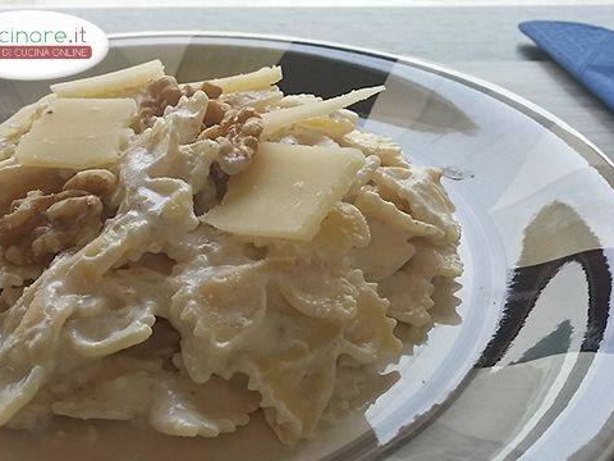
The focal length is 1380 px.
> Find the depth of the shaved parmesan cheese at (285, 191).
13.2 inches
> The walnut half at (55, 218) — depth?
13.1 inches
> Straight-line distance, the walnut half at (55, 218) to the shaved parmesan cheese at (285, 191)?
2.2 inches
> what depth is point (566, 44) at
20.9 inches
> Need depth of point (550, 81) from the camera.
20.2 inches
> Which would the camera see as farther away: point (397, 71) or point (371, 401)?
Point (397, 71)
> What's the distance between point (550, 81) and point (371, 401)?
8.7 inches
